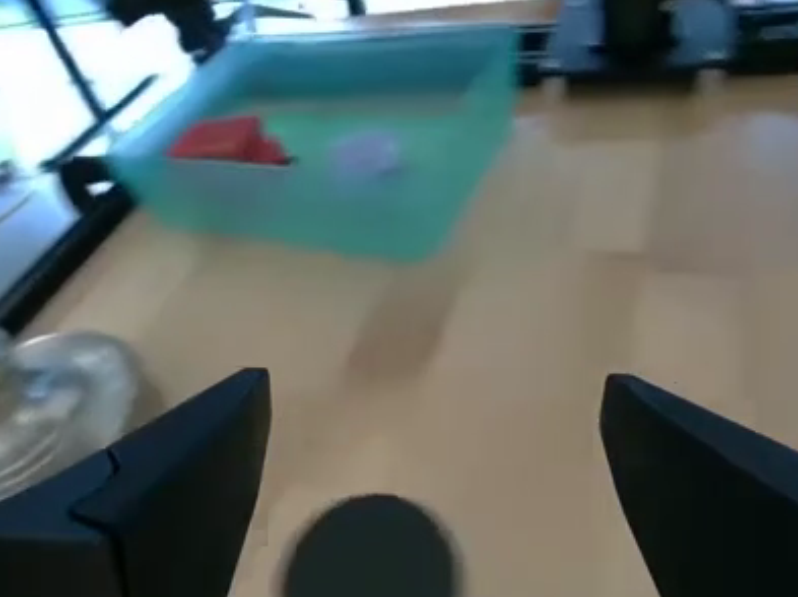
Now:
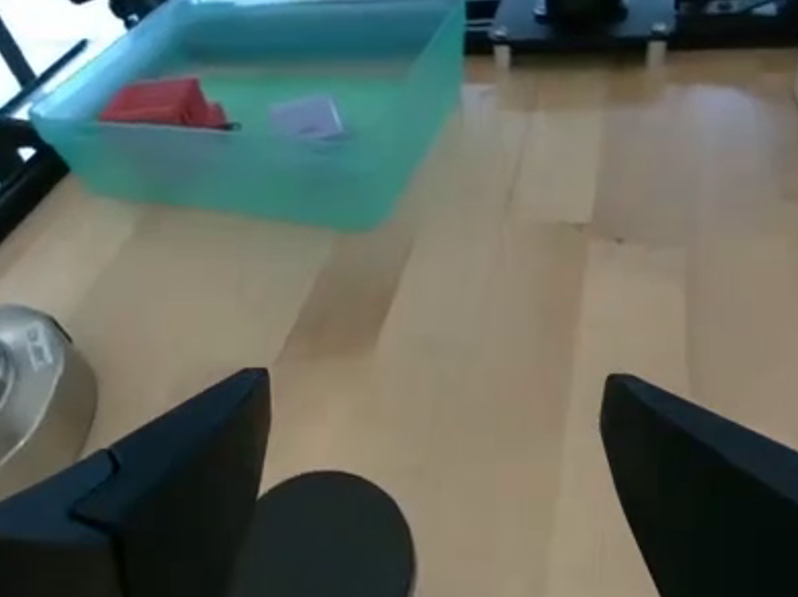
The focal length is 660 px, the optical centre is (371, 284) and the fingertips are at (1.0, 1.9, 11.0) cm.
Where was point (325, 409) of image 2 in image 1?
[376, 435]
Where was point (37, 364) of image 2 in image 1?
[111, 386]
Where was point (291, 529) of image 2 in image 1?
[343, 549]
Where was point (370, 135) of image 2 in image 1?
[422, 167]
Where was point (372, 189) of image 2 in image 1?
[424, 220]
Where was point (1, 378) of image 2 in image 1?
[78, 400]
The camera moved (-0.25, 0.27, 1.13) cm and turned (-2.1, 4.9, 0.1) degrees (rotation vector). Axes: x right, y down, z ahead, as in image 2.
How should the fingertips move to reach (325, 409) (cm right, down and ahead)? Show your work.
Same point in image 1: (376, 435)
Lens distortion: small
Without the rotation = (376, 435) rotated by (2.1, -4.9, -0.1) degrees = (320, 410)
Disparity in x = 320 - 325 = -5 px, too small to triangulate
Depth by eye ~ 30.3 cm
Right of the camera = (x - centre x) * depth / focal length = (325 - 371) * 30.3 / 660 = -2.1 cm
Down from the camera = (y - centre y) * depth / focal length = (409 - 284) * 30.3 / 660 = 5.7 cm
From the fingertips = (right, down, depth) - fingertips = (-2.1, 5.7, 30.3) - (1.0, 1.9, 11.0) = (-3.1, 3.8, 19.3) cm
Between the fingers? no
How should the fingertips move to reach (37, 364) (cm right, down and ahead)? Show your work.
Same point in image 1: (111, 386)
Lens distortion: small
Without the rotation = (111, 386) rotated by (2.1, -4.9, -0.1) degrees = (45, 365)
Disparity in x = 45 - 37 = 8 px, too small to triangulate
Depth by eye ~ 30.8 cm
Right of the camera = (x - centre x) * depth / focal length = (37 - 371) * 30.8 / 660 = -15.6 cm
Down from the camera = (y - centre y) * depth / focal length = (364 - 284) * 30.8 / 660 = 3.7 cm
From the fingertips = (right, down, depth) - fingertips = (-15.6, 3.7, 30.8) - (1.0, 1.9, 11.0) = (-16.6, 1.8, 19.8) cm
Between the fingers? no
